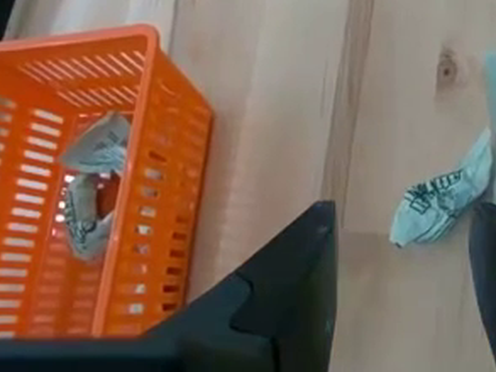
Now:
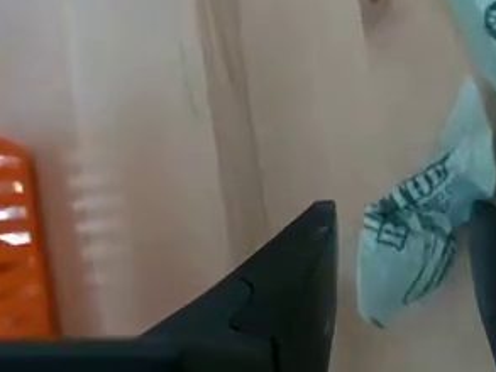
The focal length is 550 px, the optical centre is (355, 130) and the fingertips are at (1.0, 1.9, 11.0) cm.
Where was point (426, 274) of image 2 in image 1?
[432, 231]
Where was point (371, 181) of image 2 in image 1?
[416, 174]
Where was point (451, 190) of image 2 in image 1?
[459, 188]
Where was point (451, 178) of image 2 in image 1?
[461, 181]
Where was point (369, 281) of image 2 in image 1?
[400, 226]
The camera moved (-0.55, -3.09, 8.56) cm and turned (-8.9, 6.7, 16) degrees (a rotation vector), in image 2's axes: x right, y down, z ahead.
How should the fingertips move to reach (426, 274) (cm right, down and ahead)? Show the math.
Match in image 1: (432, 231)
Lens distortion: small
Corrected for the turn = (432, 231) rotated by (8.9, -6.7, -16) degrees = (380, 129)
Disparity in y = 129 - 274 = -145 px
Pixels from centre = 129 - 130 = -1 px
Depth = (focal length * move down - pixels from centre * move ahead) / disparity = (550 * (-3.09) - (-1) * 8.56) / (-145) = (-1699.5 - (-8.56)) / (-145) = -1690.94 / (-145) = 11.7 cm
Right of the camera = (x - centre x) * depth / focal length = (426 - 355) * 11.7 / 550 = 1.5 cm
Down from the camera = (y - centre y) * depth / focal length = (274 - 130) * 11.7 / 550 = 3.1 cm
Offset = (right, down, depth) - fingertips = (1.5, 3.1, 11.7) - (1.0, 1.9, 11.0) = (0.5, 1.2, 0.7) cm
Between the fingers? maybe
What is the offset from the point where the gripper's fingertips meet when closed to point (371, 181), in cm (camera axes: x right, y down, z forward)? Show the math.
Match in image 1: (416, 174)
Lens distortion: small
Corrected for the turn = (416, 174) rotated by (8.9, -6.7, -16) degrees = (350, 80)
Disparity in y = 80 - 181 = -101 px
Pixels from centre = 80 - 130 = -50 px
Depth = (focal length * move down - pixels from centre * move ahead) / disparity = (550 * (-3.09) - (-50) * 8.56) / (-101) = (-1699.5 - (-428)) / (-101) = -1271.5 / (-101) = 12.6 cm
Right of the camera = (x - centre x) * depth / focal length = (371 - 355) * 12.6 / 550 = 0.4 cm
Down from the camera = (y - centre y) * depth / focal length = (181 - 130) * 12.6 / 550 = 1.2 cm
Offset = (right, down, depth) - fingertips = (0.4, 1.2, 12.6) - (1.0, 1.9, 11.0) = (-0.6, -0.7, 1.6) cm
Between the fingers? no
